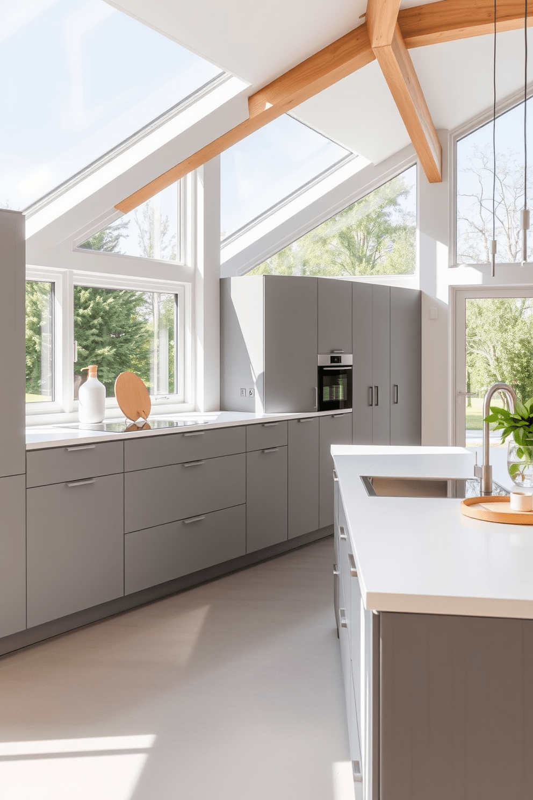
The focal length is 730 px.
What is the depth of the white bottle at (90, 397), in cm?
405.5
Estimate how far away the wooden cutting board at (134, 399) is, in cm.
414.5
